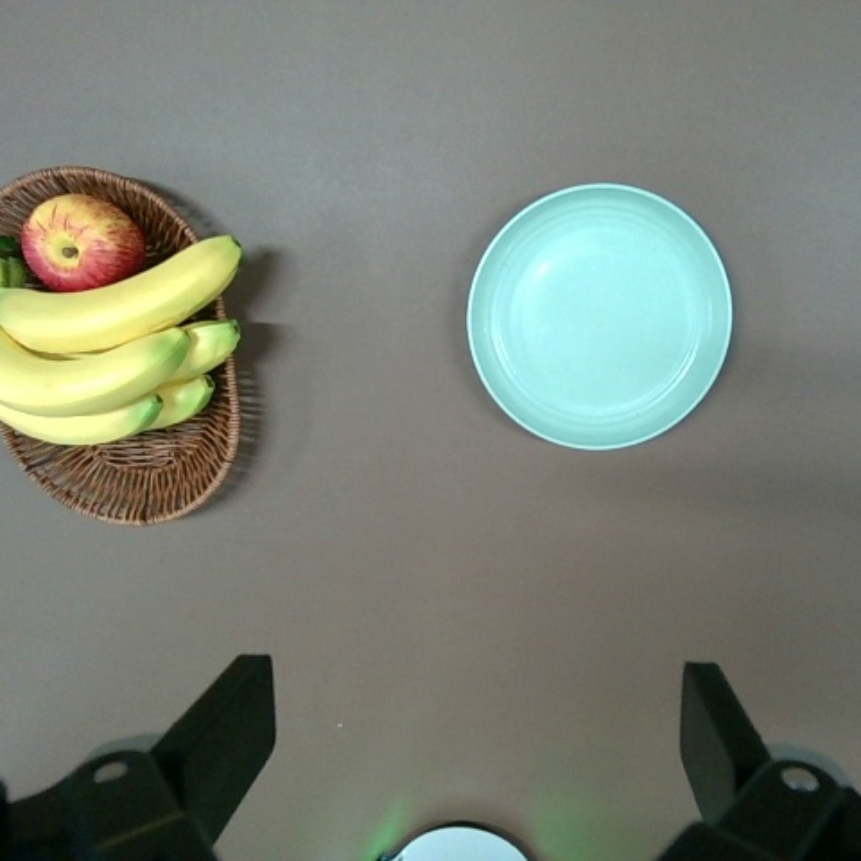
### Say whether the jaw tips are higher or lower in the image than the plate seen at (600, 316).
In the image, the jaw tips appear lower than the plate seen at (600, 316).

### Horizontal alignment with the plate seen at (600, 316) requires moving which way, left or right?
The plate seen at (600, 316)? right.

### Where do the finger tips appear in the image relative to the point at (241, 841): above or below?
In the image, the finger tips are above the point at (241, 841).

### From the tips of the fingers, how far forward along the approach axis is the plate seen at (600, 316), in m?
Looks like 0.395 m.

